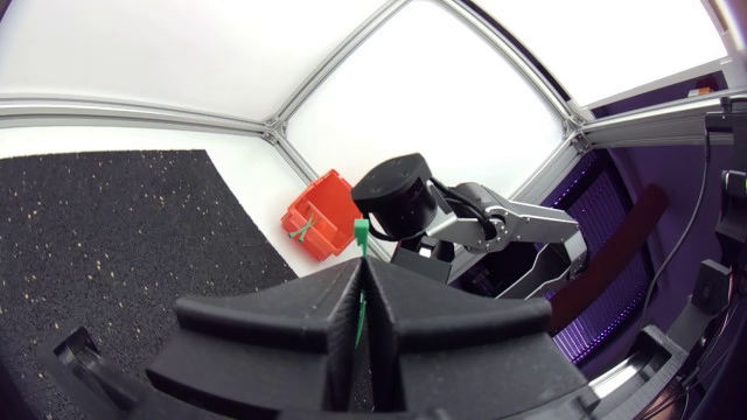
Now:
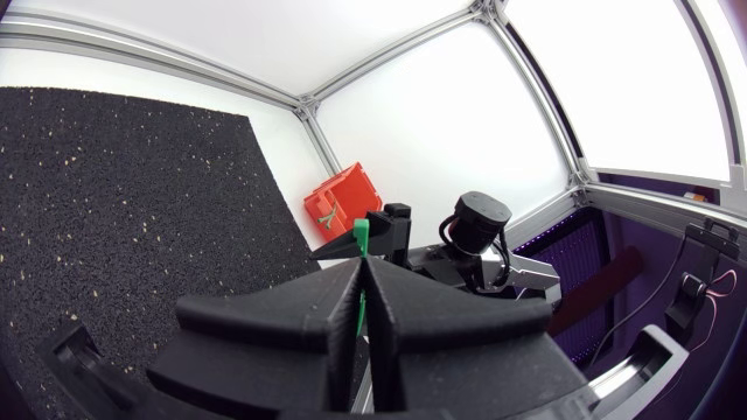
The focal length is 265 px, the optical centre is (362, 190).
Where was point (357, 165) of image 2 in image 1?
[333, 172]
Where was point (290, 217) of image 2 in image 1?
[261, 239]
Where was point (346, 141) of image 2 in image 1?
[320, 153]
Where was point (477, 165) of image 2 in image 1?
[461, 139]
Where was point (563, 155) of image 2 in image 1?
[550, 104]
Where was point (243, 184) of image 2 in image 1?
[202, 214]
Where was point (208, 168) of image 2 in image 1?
[162, 204]
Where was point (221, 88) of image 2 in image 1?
[175, 128]
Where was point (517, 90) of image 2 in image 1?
[481, 51]
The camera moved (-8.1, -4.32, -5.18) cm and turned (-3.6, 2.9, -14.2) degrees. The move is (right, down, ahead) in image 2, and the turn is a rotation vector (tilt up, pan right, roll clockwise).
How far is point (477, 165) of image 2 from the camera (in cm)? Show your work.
In image 1: (461, 139)
Lens distortion: too large to triangulate
Depth by eye ≈ 79.6 cm
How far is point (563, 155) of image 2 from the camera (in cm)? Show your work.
In image 1: (550, 104)
Lens distortion: too large to triangulate
Depth by eye ≈ 71.7 cm
